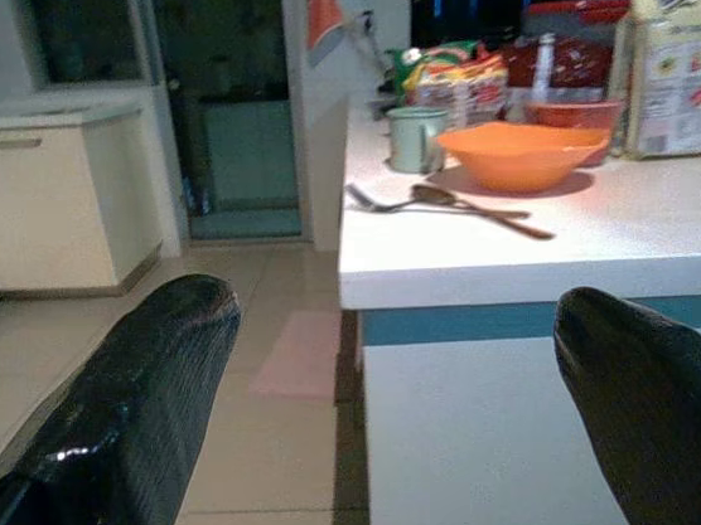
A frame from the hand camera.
Going straight from the surface at (124, 340) to the surface at (503, 461) covers 49.2 centimeters.
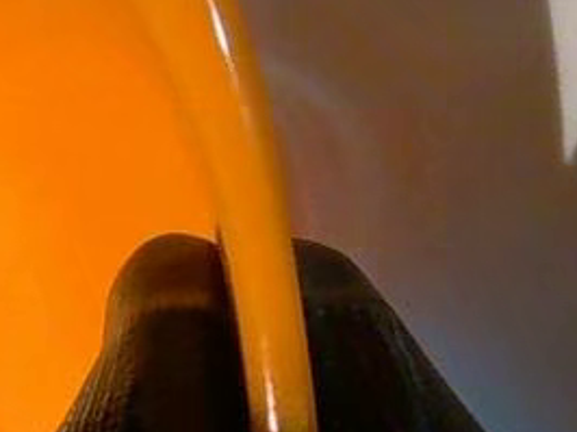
Going straight from the surface at (222, 348) to the surface at (189, 339) covers 0.3 centimeters.
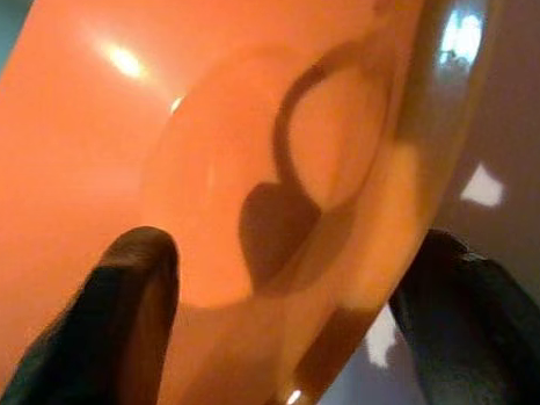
Going straight from the surface at (306, 353) to the surface at (331, 325) covers 0.5 centimeters.
